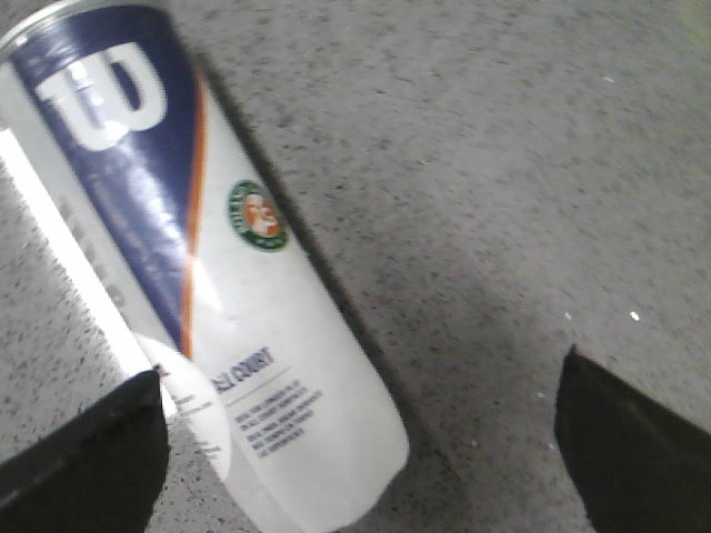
**Question:** By how much should the gripper move forward to bring its tips level with the can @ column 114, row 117? Use millimeters. Just the number.
**Answer:** 76

**Question:** Find the left/right offset of the can relative to the tips of the gripper. Use millimeters.
**Answer:** left 77

**Question:** From the gripper's perspective, how far above or below its aim is the can? Use millimeters.
**Answer:** up 51

